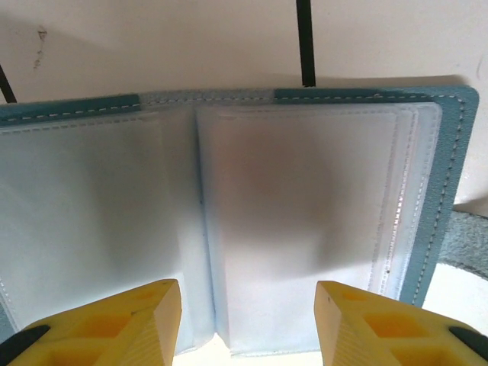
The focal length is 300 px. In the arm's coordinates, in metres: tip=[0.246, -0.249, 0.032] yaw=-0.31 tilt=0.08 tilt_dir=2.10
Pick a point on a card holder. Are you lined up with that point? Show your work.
Card holder: pixel (305, 214)
Spot straight below the gripper: (249, 267)
Gap right in the picture ≈ 0.019 m
Gap up in the picture ≈ 0.021 m
Picture right, in the arm's axes = (cos(yaw), sin(yaw)) = (cos(-0.31), sin(-0.31)) = (0.952, -0.305)
Picture up, in the arm's axes = (-sin(yaw), cos(yaw)) = (0.305, 0.952)
Move = gap right · picture right + gap up · picture up = 0.019 · (0.952, -0.305) + 0.021 · (0.305, 0.952) = (0.024, 0.014) m
Target = tip + move = (0.246, -0.249) + (0.024, 0.014) = (0.270, -0.235) m
Length of the move = √(0.024² + 0.014²) = 0.028 m
Lined up (within 0.02 m)? 0.028 ≥ 0.02, so no
